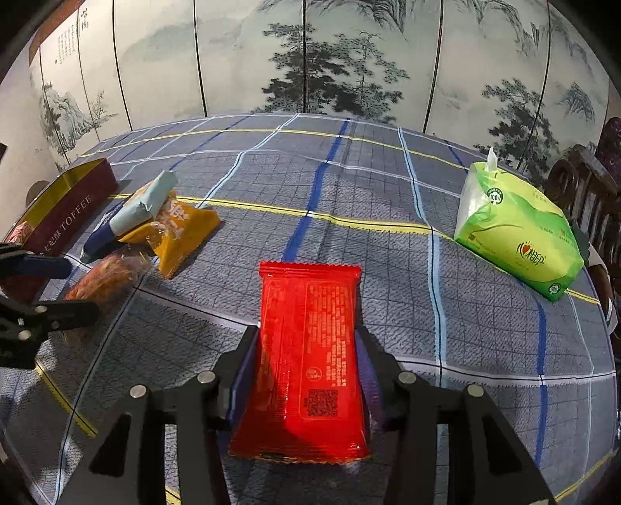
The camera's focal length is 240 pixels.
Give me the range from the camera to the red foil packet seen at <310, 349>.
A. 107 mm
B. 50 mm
A

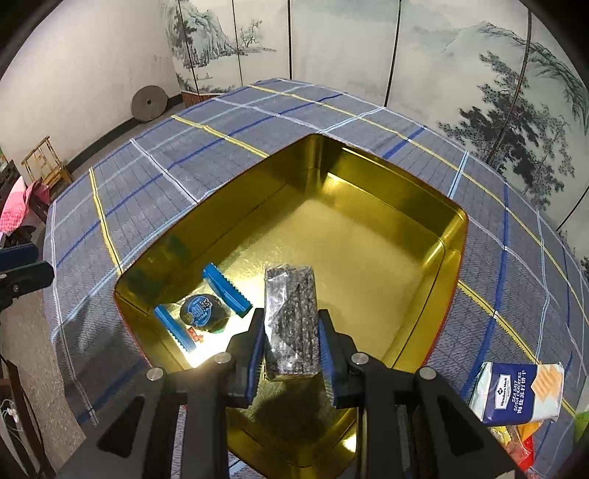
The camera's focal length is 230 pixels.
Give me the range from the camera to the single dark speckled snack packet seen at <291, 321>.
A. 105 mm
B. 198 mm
A

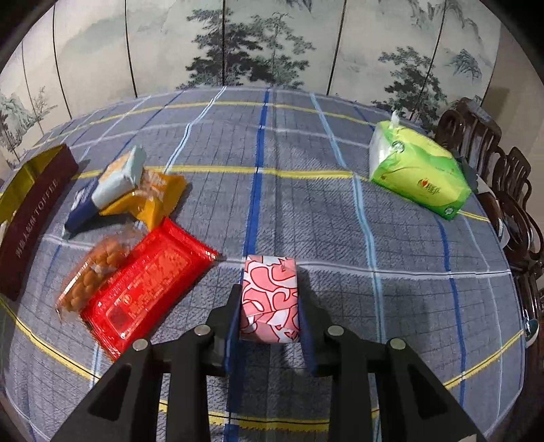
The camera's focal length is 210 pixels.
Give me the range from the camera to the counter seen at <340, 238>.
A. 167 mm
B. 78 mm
A

